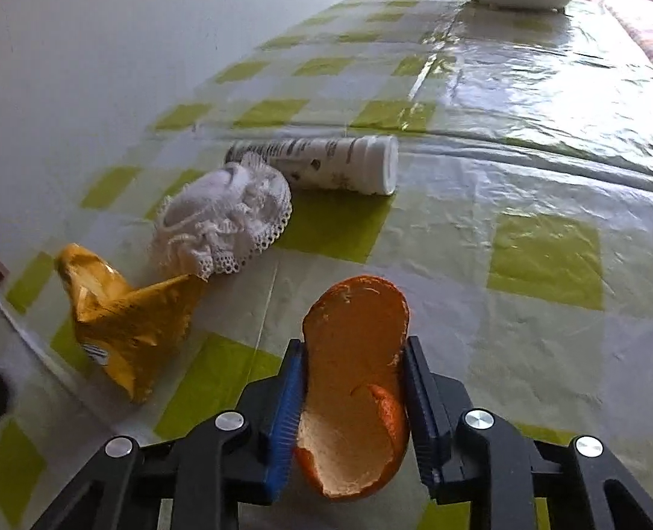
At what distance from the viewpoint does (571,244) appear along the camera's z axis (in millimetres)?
152

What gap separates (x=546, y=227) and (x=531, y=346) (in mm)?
69

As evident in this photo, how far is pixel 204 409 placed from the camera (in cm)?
14.0

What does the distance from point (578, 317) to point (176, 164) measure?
0.975 feet

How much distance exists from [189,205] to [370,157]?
0.302 ft

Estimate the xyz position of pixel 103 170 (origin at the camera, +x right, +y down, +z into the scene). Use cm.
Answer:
(-22.8, -9.4, 32.0)

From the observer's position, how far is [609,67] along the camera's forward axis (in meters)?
0.275

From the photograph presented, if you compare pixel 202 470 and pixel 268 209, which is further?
pixel 268 209

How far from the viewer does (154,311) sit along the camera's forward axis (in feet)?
0.454

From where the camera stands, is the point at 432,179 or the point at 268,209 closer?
the point at 268,209

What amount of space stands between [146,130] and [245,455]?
0.384 metres

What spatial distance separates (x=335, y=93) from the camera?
0.306 meters

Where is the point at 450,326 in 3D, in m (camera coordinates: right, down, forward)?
(0.050, 0.025, 0.142)

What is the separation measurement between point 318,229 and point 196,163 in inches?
5.60

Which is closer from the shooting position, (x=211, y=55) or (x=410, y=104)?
(x=410, y=104)

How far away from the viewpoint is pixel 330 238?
7.42 inches

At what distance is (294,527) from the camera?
0.341ft

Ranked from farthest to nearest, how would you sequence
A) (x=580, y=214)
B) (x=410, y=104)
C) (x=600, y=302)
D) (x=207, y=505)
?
1. (x=410, y=104)
2. (x=580, y=214)
3. (x=600, y=302)
4. (x=207, y=505)

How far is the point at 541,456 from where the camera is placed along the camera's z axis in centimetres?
6.6

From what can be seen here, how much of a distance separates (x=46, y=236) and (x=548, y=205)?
391mm

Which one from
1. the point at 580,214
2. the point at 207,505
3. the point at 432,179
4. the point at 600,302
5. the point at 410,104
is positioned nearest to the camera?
the point at 207,505

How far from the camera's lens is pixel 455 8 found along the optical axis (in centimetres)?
47.5

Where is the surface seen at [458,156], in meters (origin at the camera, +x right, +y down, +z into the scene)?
(0.080, -0.067, 0.211)
